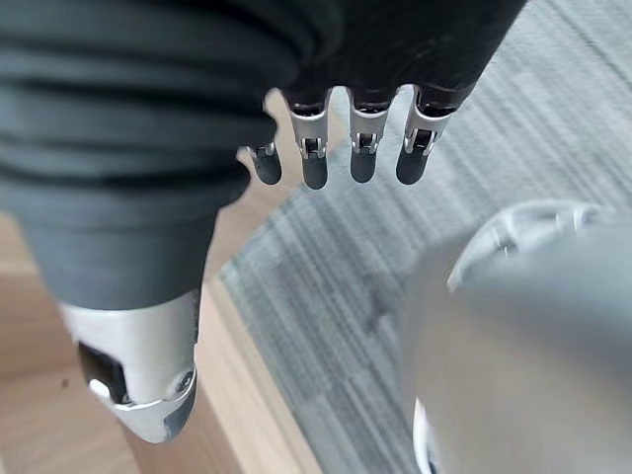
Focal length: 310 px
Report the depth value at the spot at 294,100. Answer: 111 mm
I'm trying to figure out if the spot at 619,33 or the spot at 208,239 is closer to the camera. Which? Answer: The spot at 208,239
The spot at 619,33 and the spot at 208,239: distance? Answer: 859 mm
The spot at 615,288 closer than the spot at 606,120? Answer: Yes
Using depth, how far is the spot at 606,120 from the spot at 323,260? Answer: 560 mm
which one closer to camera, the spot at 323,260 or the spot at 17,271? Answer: The spot at 17,271
